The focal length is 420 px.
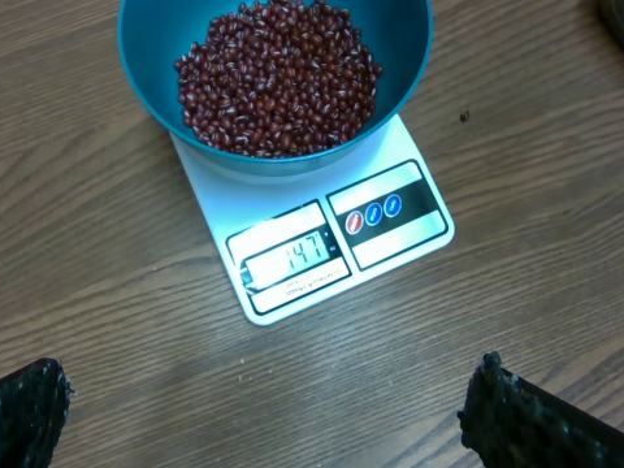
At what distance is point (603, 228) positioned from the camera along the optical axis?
0.317m

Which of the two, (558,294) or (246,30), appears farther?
(558,294)

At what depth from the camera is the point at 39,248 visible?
0.931ft

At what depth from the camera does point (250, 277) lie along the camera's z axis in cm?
27.3

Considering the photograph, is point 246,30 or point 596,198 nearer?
point 246,30

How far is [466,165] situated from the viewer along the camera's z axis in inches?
12.67

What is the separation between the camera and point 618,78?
349 millimetres

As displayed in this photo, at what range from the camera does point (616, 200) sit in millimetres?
323

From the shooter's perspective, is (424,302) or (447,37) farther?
(447,37)

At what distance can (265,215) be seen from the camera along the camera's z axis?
281 mm

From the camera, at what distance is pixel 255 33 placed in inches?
10.91

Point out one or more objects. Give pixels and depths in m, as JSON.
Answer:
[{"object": "scale display", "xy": [298, 254], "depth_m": 0.279}, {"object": "bowl", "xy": [144, 68], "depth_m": 0.230}]

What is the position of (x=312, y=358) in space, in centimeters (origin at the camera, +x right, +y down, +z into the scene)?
(0.0, 8.2, 28.0)

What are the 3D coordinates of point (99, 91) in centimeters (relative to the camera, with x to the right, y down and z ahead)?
(-16.7, -11.2, 31.7)

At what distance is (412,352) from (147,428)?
180 millimetres

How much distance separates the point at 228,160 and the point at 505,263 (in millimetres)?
208

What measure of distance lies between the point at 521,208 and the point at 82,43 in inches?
14.31

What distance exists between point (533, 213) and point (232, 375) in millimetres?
240
